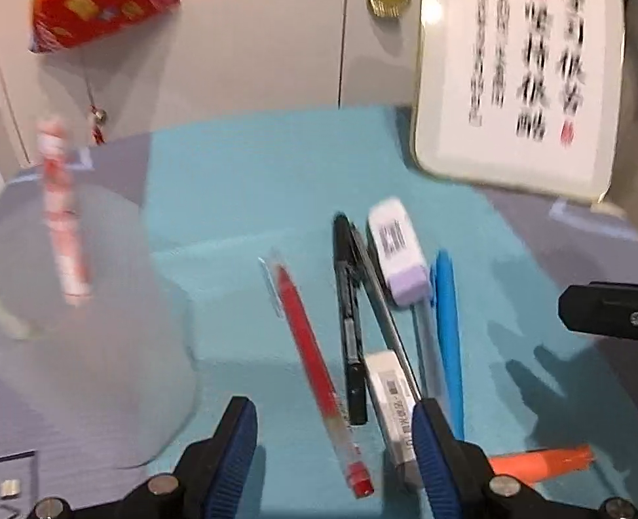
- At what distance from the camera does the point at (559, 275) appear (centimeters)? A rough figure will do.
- about 24 cm
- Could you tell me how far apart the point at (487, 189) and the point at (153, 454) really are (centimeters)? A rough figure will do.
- about 30 cm
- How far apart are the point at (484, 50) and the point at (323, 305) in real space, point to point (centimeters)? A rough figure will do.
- about 24 cm
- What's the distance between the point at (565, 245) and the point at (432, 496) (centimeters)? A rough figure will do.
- about 25 cm
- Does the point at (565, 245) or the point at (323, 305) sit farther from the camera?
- the point at (565, 245)
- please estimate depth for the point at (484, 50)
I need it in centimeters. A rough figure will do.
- about 27 cm
